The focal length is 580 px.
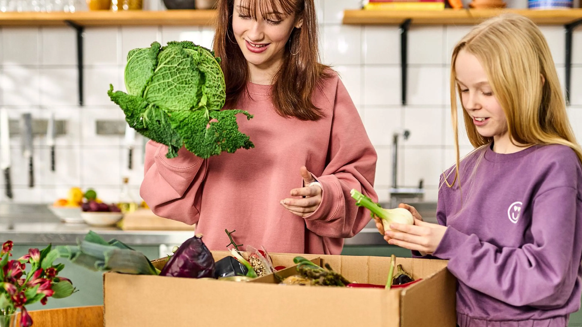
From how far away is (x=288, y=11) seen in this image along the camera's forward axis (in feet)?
3.65

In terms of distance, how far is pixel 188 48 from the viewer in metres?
0.92

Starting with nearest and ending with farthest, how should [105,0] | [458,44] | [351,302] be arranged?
[351,302] → [458,44] → [105,0]

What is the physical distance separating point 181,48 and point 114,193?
73.7 inches

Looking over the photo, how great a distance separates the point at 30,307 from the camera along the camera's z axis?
2.09 metres

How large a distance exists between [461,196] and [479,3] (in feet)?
5.38

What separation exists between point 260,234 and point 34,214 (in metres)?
1.79

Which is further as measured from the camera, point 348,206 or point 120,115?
point 120,115

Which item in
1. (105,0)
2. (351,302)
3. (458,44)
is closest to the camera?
(351,302)

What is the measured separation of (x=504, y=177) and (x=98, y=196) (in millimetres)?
2096

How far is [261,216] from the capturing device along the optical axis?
1167 mm

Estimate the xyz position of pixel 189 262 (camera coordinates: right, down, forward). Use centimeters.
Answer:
(-13, 13, 74)

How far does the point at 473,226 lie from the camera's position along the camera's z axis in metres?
0.96

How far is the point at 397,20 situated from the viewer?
8.16 ft

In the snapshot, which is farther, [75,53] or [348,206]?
[75,53]

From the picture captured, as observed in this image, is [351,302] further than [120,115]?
No

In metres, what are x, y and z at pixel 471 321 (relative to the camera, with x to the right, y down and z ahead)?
(0.28, 0.25, 0.90)

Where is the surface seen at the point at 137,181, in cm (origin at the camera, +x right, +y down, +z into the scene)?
(-71, 8, 265)

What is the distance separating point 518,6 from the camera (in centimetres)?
262

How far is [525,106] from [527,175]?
111 mm

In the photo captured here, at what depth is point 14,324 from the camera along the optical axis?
72cm

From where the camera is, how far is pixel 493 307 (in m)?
0.89

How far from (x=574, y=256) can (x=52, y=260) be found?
731 mm
